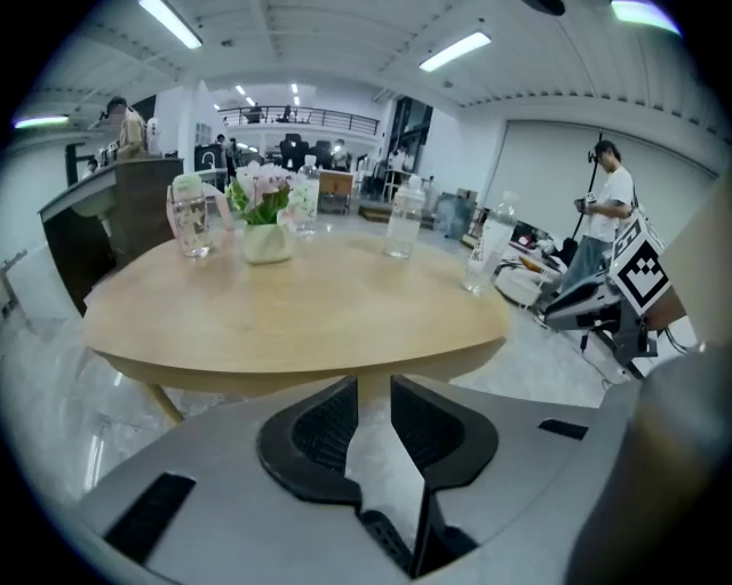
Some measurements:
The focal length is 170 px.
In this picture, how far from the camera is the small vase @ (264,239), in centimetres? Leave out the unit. 28.8
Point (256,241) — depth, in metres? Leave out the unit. 0.284
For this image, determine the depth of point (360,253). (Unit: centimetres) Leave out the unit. 43.5
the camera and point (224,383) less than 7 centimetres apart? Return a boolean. False
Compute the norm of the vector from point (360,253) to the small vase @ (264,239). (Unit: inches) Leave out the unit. 8.9
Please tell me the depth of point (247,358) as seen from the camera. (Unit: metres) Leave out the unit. 0.153
